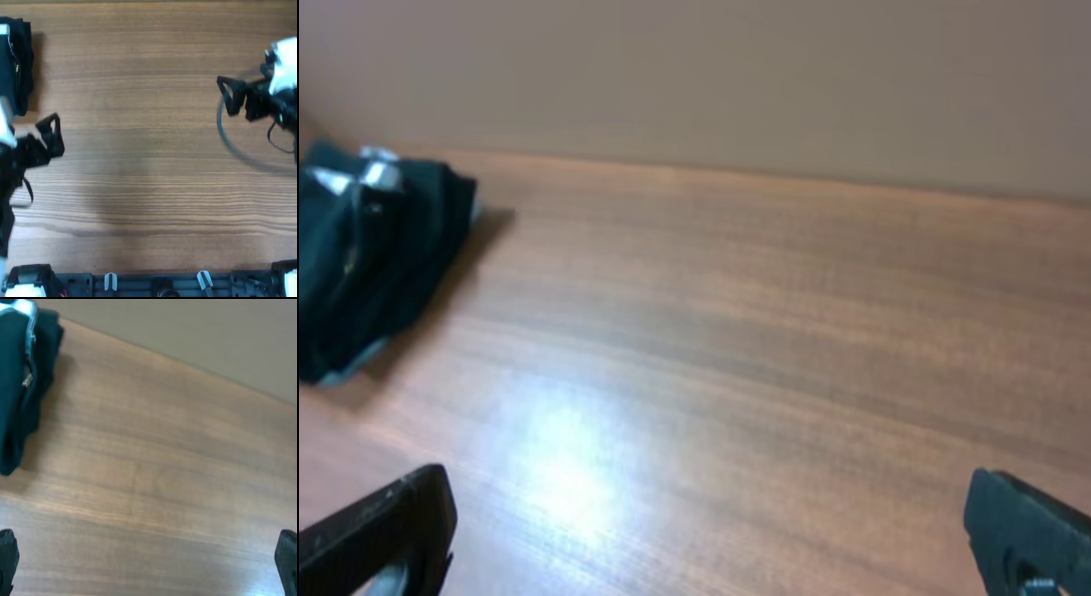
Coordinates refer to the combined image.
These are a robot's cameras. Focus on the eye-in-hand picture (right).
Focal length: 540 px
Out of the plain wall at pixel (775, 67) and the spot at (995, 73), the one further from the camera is the plain wall at pixel (775, 67).
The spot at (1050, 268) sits 40 centimetres from the camera.
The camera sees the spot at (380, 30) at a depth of 63 centimetres.
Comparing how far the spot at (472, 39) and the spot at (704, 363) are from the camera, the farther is the spot at (472, 39).
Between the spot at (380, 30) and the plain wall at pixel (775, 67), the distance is 48 centimetres.
